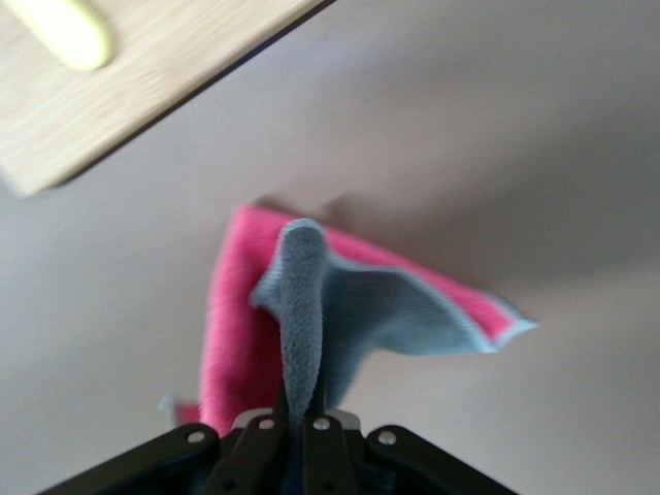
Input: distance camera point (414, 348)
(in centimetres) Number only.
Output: 22.5
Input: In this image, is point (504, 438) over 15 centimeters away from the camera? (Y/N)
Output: Y
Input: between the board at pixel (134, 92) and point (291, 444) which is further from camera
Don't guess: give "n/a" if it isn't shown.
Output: board at pixel (134, 92)
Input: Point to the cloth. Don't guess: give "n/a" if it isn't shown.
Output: (340, 308)
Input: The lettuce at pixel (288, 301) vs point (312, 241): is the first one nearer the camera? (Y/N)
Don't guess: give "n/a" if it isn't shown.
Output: n/a
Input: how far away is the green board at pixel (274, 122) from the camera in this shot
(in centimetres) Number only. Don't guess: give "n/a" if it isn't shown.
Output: n/a
